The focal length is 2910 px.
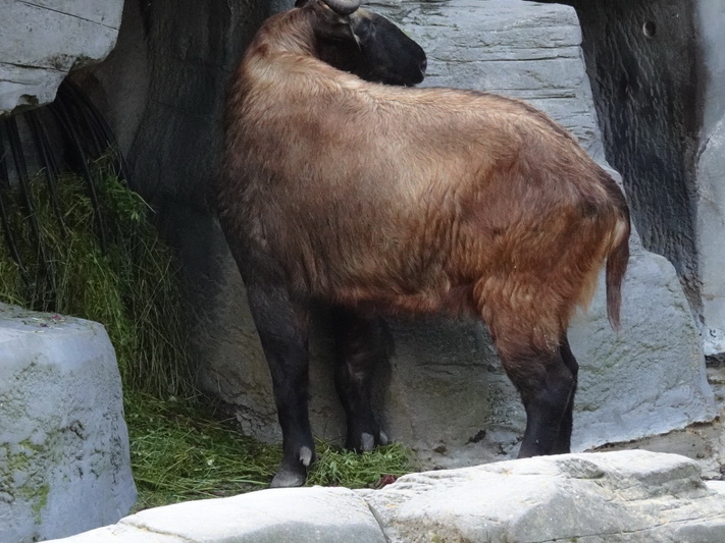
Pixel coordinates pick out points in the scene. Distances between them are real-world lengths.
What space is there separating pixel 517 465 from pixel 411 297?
3.59 m

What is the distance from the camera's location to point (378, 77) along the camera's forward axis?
38.5 ft

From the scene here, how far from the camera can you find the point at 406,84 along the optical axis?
38.6 feet

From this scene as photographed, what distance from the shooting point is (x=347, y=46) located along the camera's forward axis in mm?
11809

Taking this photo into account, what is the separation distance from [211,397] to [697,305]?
3398 millimetres

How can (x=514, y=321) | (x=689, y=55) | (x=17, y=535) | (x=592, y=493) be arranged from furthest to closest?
(x=689, y=55)
(x=514, y=321)
(x=17, y=535)
(x=592, y=493)

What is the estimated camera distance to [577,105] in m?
12.6

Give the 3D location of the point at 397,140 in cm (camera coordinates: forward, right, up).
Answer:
(1056, 13, 48)

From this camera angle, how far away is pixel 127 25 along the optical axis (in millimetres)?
13605

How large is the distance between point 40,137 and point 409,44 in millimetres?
2166

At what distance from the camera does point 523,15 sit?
12.7 metres

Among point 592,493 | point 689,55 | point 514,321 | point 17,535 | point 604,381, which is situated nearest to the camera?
point 592,493

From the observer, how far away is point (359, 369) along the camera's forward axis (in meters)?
11.7

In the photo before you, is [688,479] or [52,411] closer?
[688,479]

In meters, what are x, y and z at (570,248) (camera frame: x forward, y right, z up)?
(10.11, 0.72, 0.08)

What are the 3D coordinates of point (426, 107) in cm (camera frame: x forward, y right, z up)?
(1065, 24, 60)

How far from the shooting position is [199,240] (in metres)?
12.8

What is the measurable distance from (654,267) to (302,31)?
205 centimetres

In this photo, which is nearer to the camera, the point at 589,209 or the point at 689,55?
the point at 589,209

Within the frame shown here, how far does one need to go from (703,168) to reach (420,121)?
15.7ft

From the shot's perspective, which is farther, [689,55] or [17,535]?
[689,55]

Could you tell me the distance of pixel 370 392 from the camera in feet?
38.7

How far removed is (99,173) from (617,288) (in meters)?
3.40
